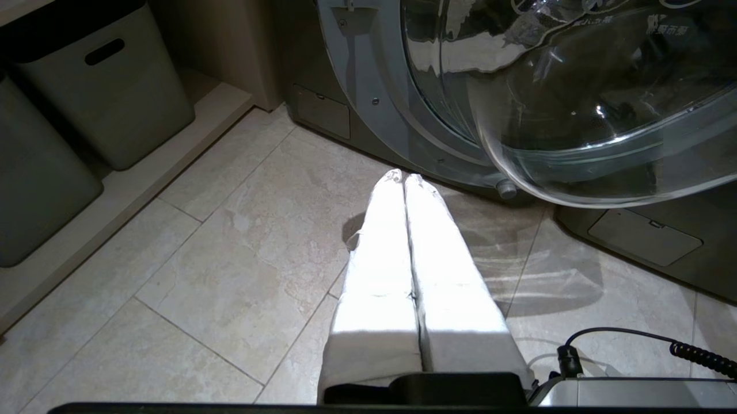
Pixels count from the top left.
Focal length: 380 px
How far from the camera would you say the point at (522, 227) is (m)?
I'd say 0.858 m.

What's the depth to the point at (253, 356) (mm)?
Roughly 703 mm from the viewpoint.

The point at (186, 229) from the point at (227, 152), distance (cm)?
It comes to 23.1 cm.

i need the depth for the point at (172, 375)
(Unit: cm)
Estimated at 68.4 cm.

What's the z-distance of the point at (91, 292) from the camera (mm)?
I'd estimate 772 mm.

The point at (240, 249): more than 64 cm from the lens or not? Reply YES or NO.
YES

